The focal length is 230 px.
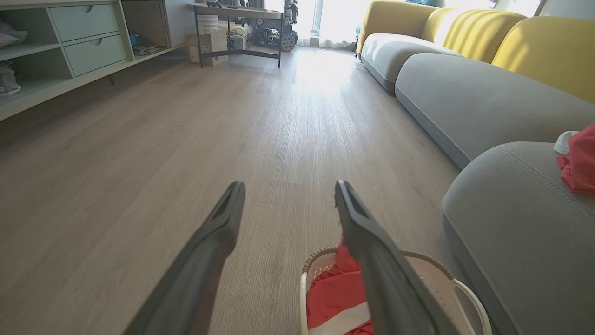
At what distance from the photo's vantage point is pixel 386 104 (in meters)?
1.613

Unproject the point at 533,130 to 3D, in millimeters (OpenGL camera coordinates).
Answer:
(759, 97, -692)

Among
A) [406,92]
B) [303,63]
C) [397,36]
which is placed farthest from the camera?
[303,63]

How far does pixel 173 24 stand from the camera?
5.603 feet

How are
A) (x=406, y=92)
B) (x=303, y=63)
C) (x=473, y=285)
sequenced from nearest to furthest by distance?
(x=473, y=285)
(x=406, y=92)
(x=303, y=63)

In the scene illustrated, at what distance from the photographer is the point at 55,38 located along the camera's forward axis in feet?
2.994

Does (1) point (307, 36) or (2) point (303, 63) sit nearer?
(2) point (303, 63)

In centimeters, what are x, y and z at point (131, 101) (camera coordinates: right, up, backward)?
(-95.4, 34.2, -130.0)

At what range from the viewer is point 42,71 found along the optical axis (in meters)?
0.994

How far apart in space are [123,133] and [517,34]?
7.307 feet

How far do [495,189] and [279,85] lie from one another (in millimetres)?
1540

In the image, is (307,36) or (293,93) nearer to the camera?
(293,93)

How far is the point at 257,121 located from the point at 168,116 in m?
0.466

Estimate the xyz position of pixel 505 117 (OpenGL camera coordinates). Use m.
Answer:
(0.733, 0.152, -0.766)

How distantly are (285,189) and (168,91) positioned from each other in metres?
1.171

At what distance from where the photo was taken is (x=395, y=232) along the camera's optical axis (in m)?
0.693

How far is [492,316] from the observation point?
46.9 cm

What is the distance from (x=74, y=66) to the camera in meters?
1.021

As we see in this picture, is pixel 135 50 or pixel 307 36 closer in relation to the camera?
pixel 135 50

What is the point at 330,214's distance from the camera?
0.728 metres

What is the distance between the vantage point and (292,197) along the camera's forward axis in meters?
0.776

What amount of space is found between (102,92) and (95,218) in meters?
1.140

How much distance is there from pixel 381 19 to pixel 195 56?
1.987m
